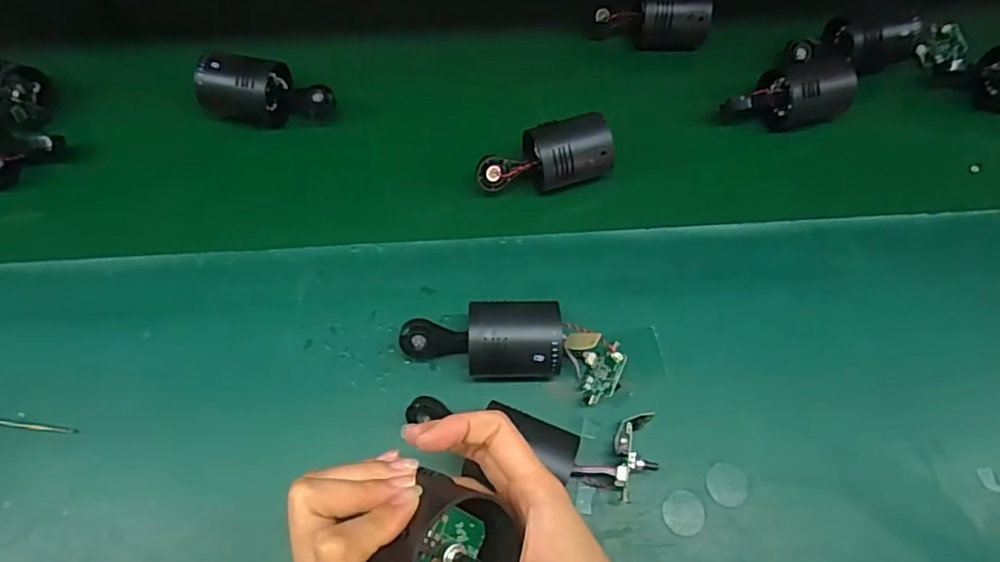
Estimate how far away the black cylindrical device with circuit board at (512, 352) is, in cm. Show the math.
Opposite edges: (407, 321), (624, 371)
Actual size ≈ 16.2 cm
Size in the image = √((624 - 407)² + (371 - 321)²) = 223 px
Focal length ≈ 580 px
Distance from the camera = focal length · actual size / size in the image = 580 · 16.2 / 223 = 42.1 cm
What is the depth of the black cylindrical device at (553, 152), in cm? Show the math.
Opposite edges: (476, 178), (612, 137)
Actual size ≈ 12.6 cm
Size in the image = √((612 - 476)² + (178 - 137)²) = 142 px
Distance from the camera = focal length · actual size / size in the image = 580 · 12.6 / 142 = 51.5 cm
